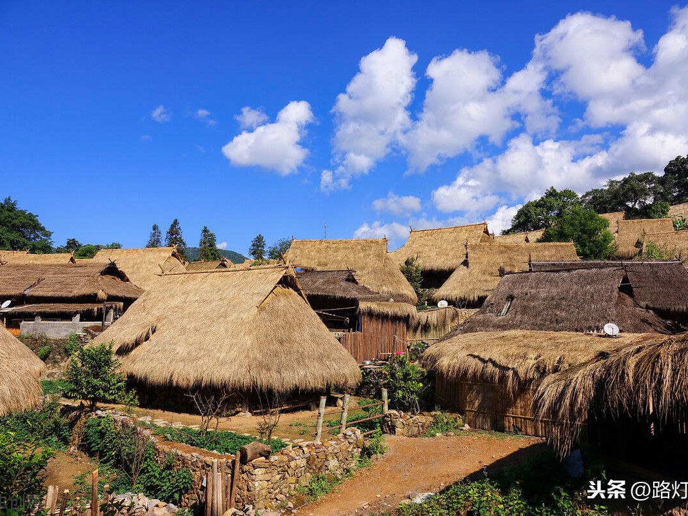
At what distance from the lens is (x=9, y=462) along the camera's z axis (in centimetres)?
721

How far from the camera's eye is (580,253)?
34.7 m

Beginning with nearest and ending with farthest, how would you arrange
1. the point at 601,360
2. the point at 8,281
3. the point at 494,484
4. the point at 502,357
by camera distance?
the point at 601,360 < the point at 494,484 < the point at 502,357 < the point at 8,281

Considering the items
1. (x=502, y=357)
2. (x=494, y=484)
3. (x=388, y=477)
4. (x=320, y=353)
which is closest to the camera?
(x=494, y=484)

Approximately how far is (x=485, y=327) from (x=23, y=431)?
15372 millimetres

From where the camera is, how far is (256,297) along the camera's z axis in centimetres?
1538

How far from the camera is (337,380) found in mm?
14545

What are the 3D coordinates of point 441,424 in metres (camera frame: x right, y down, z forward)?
(2.82, 4.80, 13.15)

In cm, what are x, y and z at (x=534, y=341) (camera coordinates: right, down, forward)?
(538, 235, 1274)

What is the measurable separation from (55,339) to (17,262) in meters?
18.3

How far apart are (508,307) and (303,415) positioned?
8558 mm

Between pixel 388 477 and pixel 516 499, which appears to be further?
pixel 388 477

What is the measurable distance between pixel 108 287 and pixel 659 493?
26.7 meters

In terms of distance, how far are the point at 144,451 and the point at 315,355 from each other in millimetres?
5518

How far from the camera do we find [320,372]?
46.6ft

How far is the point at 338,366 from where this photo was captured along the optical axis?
14865mm

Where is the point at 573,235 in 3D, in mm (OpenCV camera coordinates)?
(17954, -1777, 35293)

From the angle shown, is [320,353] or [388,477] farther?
[320,353]

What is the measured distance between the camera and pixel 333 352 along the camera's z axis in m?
15.3

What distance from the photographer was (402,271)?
31975 millimetres

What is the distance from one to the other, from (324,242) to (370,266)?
4.71 meters

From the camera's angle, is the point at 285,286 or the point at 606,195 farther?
the point at 606,195

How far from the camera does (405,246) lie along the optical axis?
36230 mm
